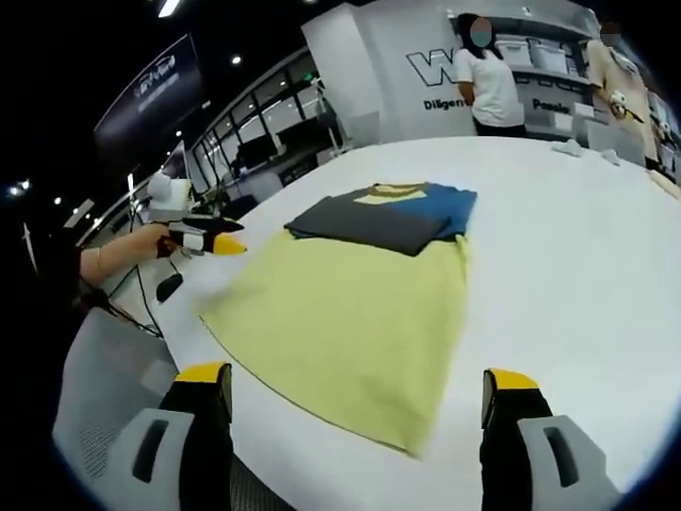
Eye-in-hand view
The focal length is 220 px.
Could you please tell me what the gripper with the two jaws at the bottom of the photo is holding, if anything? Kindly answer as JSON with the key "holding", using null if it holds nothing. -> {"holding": null}
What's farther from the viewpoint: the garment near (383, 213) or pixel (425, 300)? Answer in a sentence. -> In this photo, of the garment near (383, 213) and pixel (425, 300), the more distant one is the garment near (383, 213).
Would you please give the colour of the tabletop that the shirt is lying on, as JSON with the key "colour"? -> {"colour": "white"}
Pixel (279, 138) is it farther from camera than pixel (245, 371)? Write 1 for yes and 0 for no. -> 1
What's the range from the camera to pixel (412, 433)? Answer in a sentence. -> The distance between the lens and pixel (412, 433) is 4.6 inches.
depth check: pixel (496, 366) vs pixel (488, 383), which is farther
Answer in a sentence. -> Seen from the camera, of pixel (496, 366) and pixel (488, 383) the further one is pixel (496, 366).
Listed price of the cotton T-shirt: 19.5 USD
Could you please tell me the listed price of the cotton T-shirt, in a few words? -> 19.5 USD
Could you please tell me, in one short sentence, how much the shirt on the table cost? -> I'm afraid the photo doesn't show what the shirt cost.
